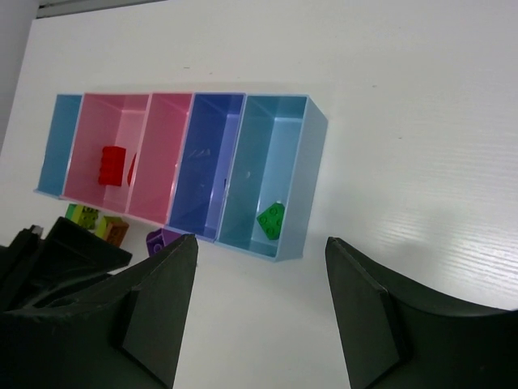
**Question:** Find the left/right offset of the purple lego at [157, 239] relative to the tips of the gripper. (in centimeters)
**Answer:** left: 13.6 centimeters

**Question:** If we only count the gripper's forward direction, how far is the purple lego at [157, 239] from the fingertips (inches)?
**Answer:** about 5.9 inches

